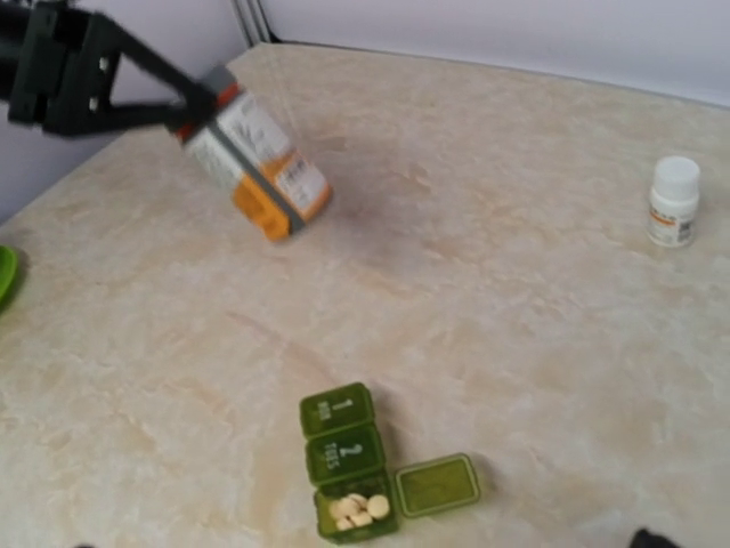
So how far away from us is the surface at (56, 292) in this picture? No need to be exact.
Roughly 20 inches from the viewpoint.
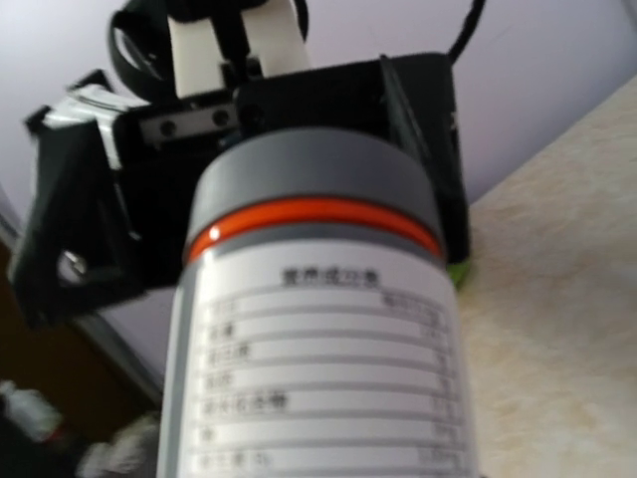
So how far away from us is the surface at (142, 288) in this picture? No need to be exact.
Roughly 7 inches from the viewpoint.
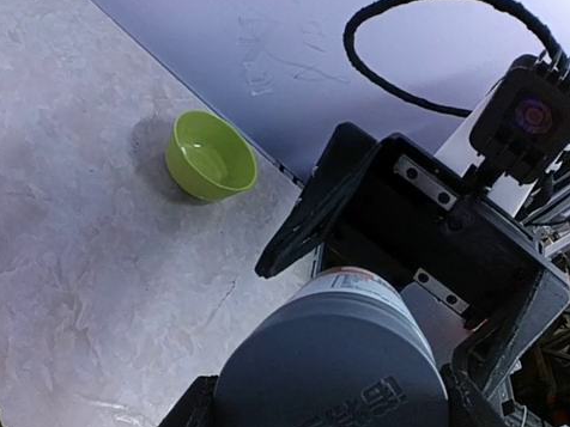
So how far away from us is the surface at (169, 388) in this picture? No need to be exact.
Roughly 13 inches from the viewpoint.
